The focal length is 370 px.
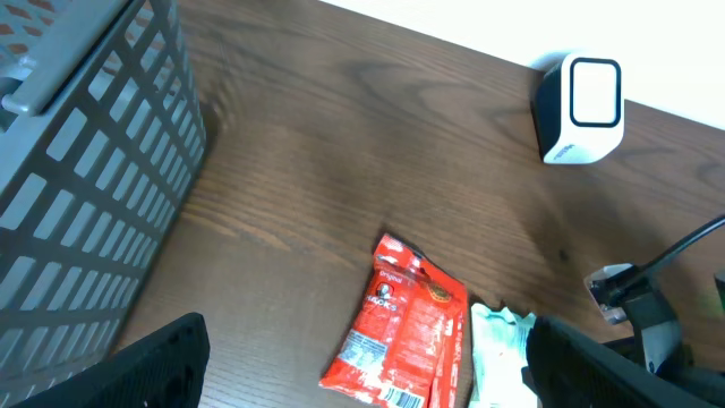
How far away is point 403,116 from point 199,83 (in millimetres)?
261

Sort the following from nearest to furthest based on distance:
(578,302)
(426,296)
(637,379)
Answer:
(637,379)
(426,296)
(578,302)

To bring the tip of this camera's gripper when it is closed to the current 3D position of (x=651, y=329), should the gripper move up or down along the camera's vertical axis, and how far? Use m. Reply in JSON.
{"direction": "down", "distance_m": 0.058}

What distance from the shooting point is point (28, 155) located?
15.0 cm

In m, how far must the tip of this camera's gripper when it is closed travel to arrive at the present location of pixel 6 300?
0.185

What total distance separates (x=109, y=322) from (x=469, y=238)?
374 mm

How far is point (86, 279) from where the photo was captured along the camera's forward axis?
238mm

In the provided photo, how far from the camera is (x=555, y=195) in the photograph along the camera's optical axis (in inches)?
19.20

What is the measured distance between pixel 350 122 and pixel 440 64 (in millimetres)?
166

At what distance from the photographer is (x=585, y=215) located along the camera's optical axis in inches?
19.13

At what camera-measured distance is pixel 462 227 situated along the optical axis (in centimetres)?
45.4

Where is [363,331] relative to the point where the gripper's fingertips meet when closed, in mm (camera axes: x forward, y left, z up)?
(275, 1, -94)

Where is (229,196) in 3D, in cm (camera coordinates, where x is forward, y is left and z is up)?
(41.9, 15.5, 0.9)

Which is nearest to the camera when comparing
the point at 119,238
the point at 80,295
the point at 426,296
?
the point at 80,295

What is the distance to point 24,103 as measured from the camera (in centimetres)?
14.7

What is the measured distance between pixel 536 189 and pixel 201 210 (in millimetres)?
418

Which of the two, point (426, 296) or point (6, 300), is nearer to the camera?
point (6, 300)

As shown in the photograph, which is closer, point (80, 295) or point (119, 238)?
point (80, 295)

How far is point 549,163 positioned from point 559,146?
4.5 centimetres

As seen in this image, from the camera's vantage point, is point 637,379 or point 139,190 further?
point 139,190

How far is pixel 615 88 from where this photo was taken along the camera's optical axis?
0.453m

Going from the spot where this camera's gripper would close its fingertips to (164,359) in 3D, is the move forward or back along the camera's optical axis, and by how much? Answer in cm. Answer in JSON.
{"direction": "back", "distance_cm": 1.8}

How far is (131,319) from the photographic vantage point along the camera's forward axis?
36.7 cm

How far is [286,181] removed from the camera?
1.429 ft

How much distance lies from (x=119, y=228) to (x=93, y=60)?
0.428 ft

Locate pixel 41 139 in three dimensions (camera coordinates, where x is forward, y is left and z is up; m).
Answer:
(0.154, 0.137, 0.027)

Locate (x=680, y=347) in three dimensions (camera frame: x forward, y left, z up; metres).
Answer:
(0.265, -0.229, -0.104)
